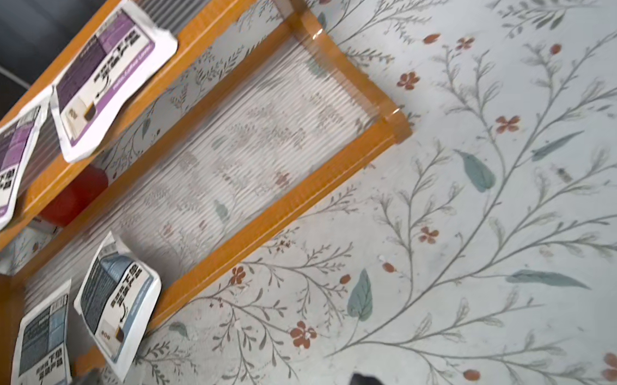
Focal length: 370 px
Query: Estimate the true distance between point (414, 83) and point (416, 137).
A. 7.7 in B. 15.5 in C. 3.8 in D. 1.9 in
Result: D
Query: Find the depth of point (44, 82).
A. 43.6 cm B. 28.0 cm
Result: B
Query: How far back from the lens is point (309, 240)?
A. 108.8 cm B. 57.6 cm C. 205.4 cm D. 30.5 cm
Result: D
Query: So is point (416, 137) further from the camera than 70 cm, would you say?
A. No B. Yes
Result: A
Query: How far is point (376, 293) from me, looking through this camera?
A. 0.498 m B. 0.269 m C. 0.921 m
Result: B
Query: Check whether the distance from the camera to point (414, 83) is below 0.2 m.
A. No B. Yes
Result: A
